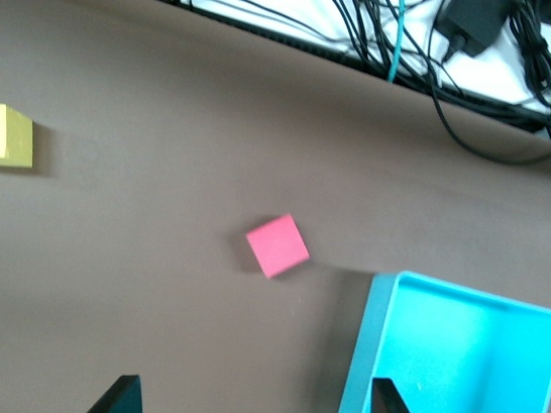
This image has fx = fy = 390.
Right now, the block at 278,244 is thirteen inches from the gripper tips.
